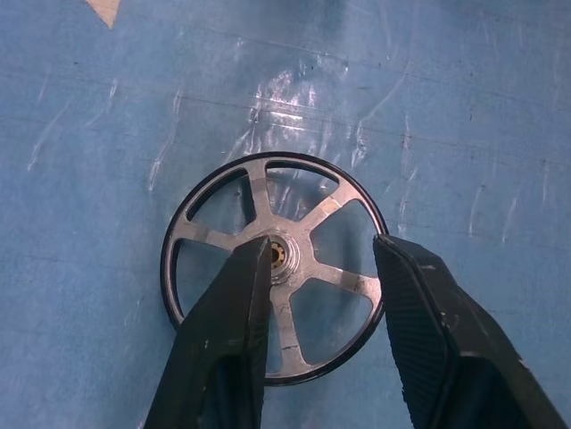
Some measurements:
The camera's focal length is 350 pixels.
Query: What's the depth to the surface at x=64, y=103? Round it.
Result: 14 centimeters
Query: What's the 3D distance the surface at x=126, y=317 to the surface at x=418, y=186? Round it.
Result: 14 centimeters
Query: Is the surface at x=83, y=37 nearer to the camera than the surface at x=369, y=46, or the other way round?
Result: The surface at x=83, y=37
